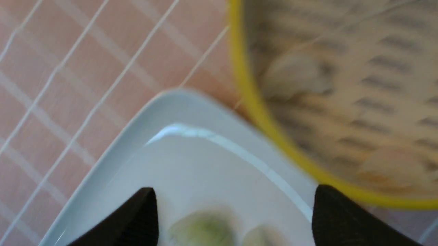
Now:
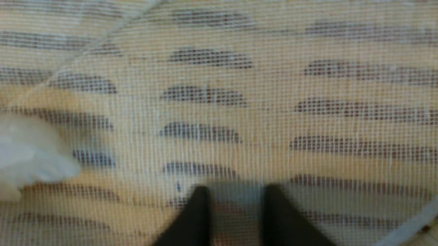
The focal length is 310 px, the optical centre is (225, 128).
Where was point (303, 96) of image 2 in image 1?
out of view
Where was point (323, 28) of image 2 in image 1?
out of view
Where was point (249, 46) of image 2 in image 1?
out of view
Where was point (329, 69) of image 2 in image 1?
out of view
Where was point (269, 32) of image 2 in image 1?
out of view
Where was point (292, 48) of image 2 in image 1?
out of view
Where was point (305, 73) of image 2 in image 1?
out of view
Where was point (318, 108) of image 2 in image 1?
out of view
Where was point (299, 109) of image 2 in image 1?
out of view
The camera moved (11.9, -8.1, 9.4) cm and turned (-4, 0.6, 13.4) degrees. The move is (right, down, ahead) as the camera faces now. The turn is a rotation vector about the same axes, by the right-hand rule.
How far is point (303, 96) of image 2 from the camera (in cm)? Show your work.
Same point in image 1: out of view, so can't triangulate
Depth by eye ~ 10.9 cm
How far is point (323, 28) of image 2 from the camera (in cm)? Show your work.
Same point in image 1: out of view, so can't triangulate
Depth by eye ~ 10.5 cm
